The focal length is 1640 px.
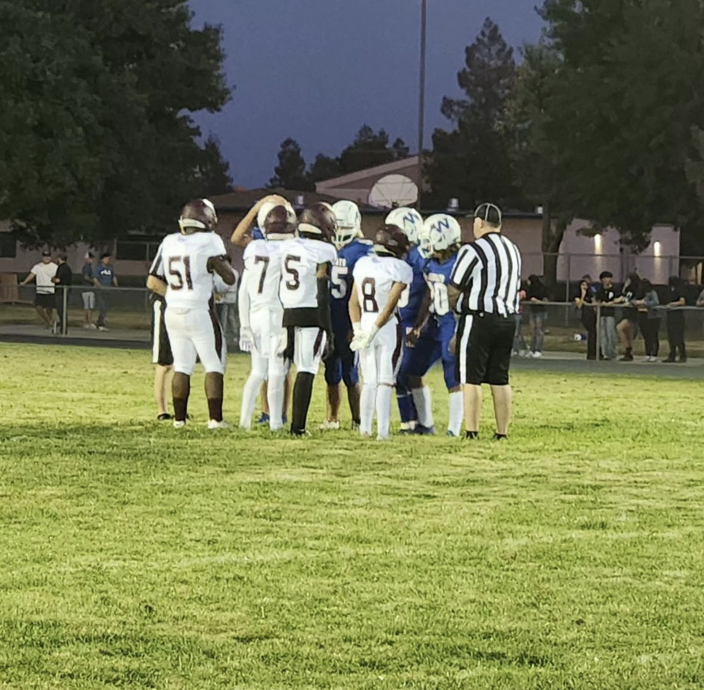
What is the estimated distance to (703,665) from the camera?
6.18 metres

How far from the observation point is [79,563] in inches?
319

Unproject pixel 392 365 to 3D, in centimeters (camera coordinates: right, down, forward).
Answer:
(34, 17, 1398)

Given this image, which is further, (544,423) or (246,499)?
(544,423)

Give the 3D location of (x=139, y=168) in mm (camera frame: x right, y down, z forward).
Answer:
(-6330, -5262, 49062)

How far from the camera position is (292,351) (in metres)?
14.1

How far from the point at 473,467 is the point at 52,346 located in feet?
61.5

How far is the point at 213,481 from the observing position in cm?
1110

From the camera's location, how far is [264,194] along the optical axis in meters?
71.1

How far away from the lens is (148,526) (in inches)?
364

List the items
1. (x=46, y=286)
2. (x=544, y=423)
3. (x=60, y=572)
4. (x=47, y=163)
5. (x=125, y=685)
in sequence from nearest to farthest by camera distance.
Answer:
(x=125, y=685)
(x=60, y=572)
(x=544, y=423)
(x=46, y=286)
(x=47, y=163)

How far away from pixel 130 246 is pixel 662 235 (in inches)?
830

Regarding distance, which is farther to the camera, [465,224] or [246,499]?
[465,224]

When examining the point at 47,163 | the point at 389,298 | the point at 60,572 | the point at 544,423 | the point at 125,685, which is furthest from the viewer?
the point at 47,163

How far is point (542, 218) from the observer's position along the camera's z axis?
6619 centimetres

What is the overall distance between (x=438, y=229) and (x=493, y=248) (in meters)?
0.71

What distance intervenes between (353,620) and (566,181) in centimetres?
4559

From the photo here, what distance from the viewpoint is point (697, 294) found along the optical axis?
103 feet

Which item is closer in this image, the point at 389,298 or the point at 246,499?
the point at 246,499

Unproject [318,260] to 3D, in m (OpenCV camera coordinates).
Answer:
(-0.29, -0.71, 13.86)

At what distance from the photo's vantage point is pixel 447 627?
6.78 metres

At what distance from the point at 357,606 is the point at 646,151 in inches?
1673

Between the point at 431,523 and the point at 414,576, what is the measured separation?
1.64 m
